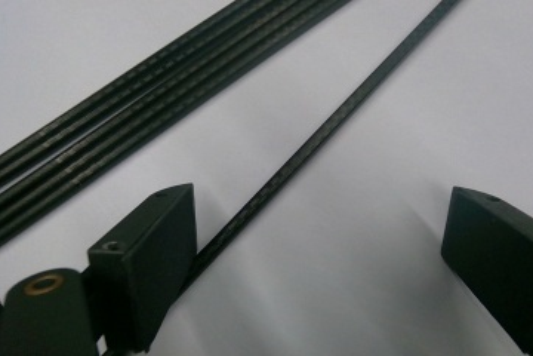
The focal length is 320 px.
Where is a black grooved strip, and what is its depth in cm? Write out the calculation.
Position in the image: (6, 224)
Opposite edges: (148, 108), (163, 130)
Size in the image = √((163 − 148)² + (130 − 108)²) = 27 px
True size ≈ 1.0 cm
Distance from the camera = focal length × true size / size in the image = 320 × 1.0 / 27 = 11.9 cm
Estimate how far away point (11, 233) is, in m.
0.111
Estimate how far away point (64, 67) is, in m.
0.129
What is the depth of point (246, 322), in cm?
8.9
